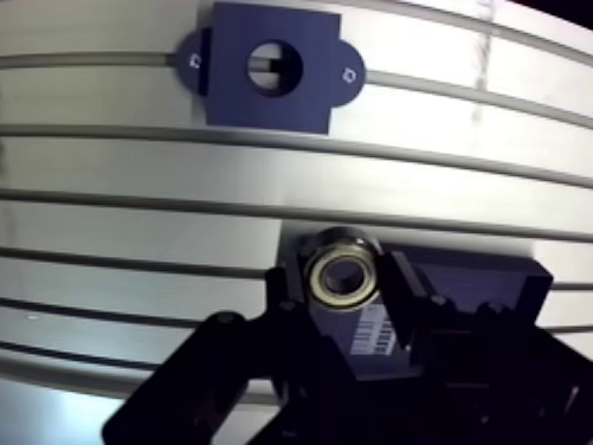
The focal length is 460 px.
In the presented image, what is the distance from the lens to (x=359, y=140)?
11.88 inches

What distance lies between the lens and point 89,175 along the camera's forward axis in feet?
0.96

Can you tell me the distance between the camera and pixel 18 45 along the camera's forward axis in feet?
0.83

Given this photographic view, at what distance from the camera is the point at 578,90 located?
0.981 feet

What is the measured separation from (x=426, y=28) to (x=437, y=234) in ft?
0.50

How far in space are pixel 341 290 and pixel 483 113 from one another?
20.0 cm

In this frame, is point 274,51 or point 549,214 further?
point 549,214

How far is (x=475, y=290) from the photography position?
35.4 cm

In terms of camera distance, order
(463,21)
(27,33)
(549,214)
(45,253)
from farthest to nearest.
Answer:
1. (549,214)
2. (45,253)
3. (463,21)
4. (27,33)

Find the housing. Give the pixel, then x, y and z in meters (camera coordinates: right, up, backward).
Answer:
(231,49), at (-0.037, 0.101, -0.248)

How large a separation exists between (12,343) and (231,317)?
13.21 inches

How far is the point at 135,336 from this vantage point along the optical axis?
0.35m

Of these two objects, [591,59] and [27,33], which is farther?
[591,59]

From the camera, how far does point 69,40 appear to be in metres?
0.26

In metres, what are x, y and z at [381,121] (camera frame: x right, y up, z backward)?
(0.058, 0.068, -0.299)

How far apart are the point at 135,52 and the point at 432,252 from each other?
10.09 inches

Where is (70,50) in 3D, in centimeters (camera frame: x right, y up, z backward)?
(-14.8, 11.6, -25.9)

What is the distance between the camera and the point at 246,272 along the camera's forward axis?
339 mm
